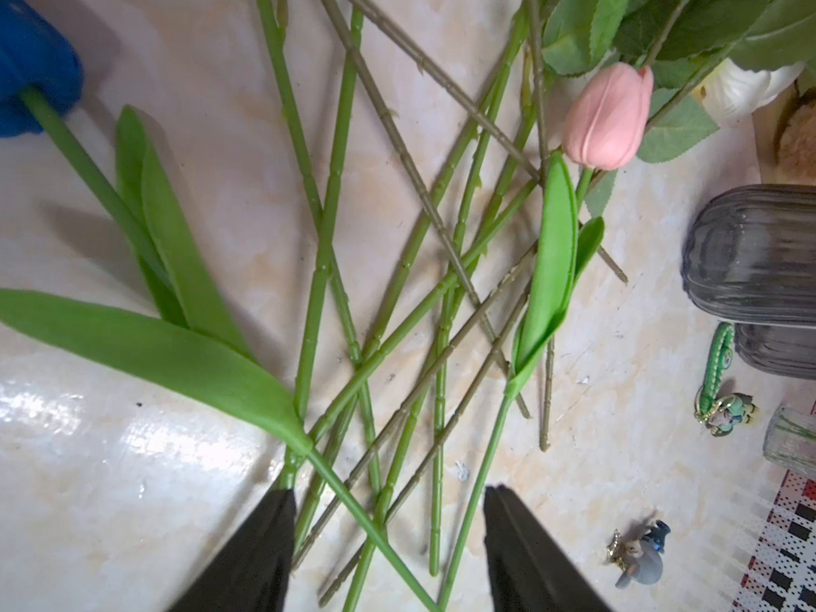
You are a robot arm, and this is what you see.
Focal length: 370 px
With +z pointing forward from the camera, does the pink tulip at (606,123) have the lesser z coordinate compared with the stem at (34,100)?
no
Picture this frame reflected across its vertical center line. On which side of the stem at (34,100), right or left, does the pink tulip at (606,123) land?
left
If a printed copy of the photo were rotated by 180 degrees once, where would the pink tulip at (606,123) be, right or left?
left
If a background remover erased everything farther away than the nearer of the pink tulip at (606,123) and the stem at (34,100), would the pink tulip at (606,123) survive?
no
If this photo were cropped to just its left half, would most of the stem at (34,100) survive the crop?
yes
